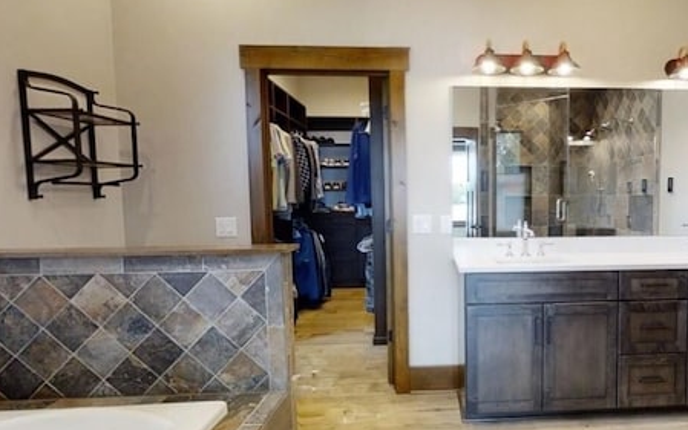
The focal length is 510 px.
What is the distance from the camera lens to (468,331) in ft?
9.39

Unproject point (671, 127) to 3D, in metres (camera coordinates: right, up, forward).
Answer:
(2.12, 0.56, 3.56)

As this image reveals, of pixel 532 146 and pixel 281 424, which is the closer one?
pixel 281 424

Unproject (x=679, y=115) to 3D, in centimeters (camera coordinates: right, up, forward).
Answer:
(216, 64, 355)

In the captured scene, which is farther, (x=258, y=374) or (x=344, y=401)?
(x=344, y=401)

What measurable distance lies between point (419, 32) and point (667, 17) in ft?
5.15

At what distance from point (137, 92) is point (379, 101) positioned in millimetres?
1755

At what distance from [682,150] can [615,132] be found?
1.62 feet

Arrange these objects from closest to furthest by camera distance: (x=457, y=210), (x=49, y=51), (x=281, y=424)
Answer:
1. (x=281, y=424)
2. (x=49, y=51)
3. (x=457, y=210)

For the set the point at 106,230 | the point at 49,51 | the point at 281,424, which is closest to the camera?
the point at 281,424

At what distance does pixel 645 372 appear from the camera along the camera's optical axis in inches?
116

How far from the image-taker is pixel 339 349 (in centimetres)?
422

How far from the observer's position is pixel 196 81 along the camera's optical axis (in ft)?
10.1

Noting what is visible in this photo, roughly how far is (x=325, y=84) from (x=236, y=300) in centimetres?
537

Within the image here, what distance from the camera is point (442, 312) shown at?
335 cm

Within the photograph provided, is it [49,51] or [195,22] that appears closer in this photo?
[49,51]

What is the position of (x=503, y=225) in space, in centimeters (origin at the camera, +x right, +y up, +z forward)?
(103, -8, 344)

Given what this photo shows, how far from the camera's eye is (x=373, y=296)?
4700mm

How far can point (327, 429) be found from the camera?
280 cm

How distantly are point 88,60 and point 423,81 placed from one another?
1.96 m

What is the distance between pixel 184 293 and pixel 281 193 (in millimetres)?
2667

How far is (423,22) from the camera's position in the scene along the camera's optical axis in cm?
326

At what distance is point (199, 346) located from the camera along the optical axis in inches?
78.9
